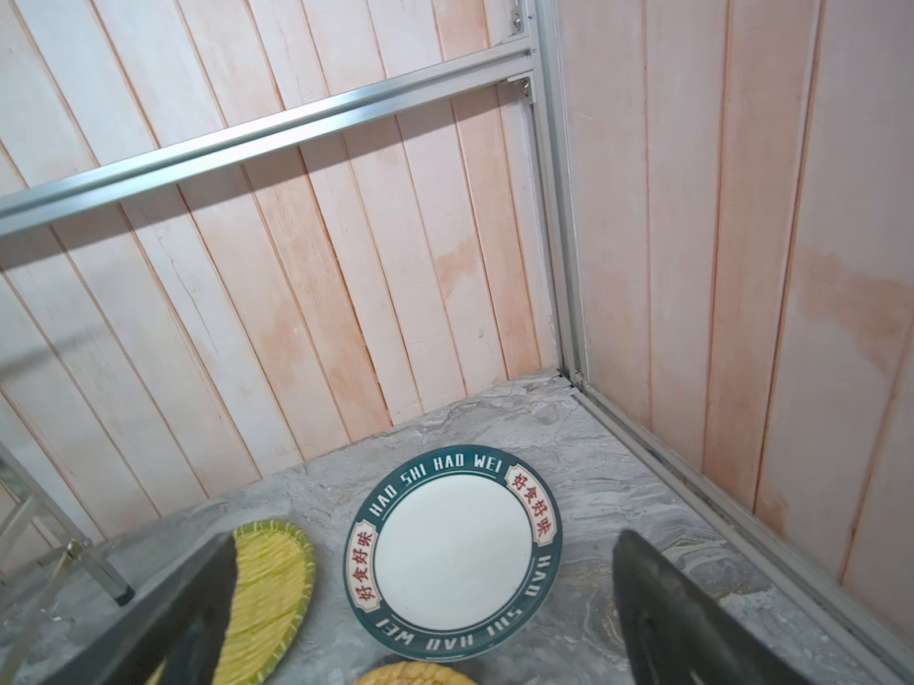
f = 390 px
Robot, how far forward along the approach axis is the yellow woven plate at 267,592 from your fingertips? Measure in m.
About 0.172 m along the axis.
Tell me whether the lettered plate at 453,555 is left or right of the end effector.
My answer: right.
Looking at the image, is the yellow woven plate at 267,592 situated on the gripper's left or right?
Looks like left.
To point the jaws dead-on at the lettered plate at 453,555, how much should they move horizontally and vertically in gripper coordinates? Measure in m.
It's 0.023 m right and 0.253 m down.
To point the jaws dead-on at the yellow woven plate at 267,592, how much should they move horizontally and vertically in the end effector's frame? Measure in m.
Go 0.160 m left and 0.294 m down.
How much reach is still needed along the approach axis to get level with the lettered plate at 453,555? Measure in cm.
Estimated 18.0 cm.
